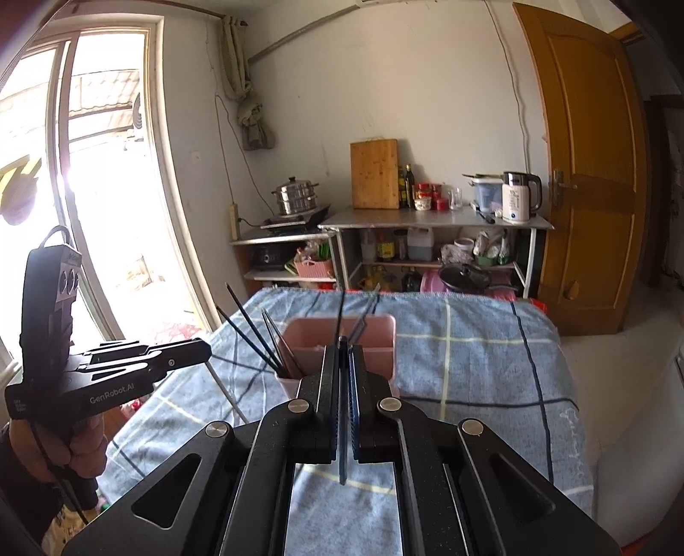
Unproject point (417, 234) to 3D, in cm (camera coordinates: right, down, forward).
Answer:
(46.1, -31.5, 151.2)

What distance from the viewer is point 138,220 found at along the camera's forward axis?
253.9 centimetres

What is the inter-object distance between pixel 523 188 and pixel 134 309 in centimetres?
391.5

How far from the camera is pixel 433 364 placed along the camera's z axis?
1.371 ft

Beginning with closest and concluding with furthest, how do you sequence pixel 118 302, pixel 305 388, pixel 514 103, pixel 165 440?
pixel 305 388 < pixel 165 440 < pixel 514 103 < pixel 118 302

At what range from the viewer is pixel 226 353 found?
52.9 cm

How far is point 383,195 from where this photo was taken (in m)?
1.536

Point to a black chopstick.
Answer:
[343,445]

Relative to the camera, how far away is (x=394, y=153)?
1411 mm

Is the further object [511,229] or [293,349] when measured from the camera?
[511,229]

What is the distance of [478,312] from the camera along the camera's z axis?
518mm

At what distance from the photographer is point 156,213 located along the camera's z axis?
1.297m

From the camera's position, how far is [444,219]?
1210mm

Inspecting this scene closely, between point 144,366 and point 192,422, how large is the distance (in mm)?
328

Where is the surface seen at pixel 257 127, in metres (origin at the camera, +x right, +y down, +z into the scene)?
(-0.594, -1.140, 1.561)

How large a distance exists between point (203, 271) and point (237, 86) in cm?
126.2

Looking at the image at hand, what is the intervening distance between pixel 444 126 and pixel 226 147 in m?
1.374

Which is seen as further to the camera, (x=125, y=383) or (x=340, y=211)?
(x=340, y=211)

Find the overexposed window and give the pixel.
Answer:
[86,192]
